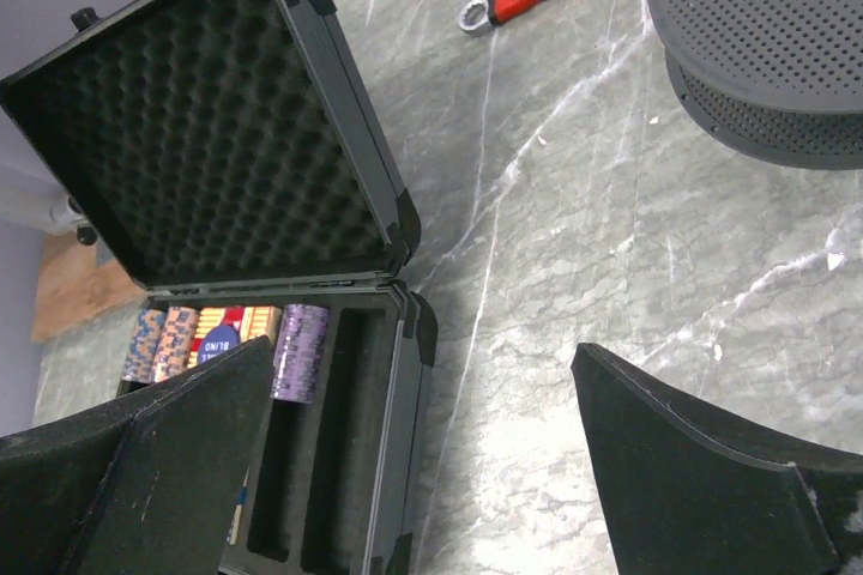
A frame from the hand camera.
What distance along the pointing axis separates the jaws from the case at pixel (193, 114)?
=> 10.0in
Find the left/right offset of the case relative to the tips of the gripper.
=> left 6.9in
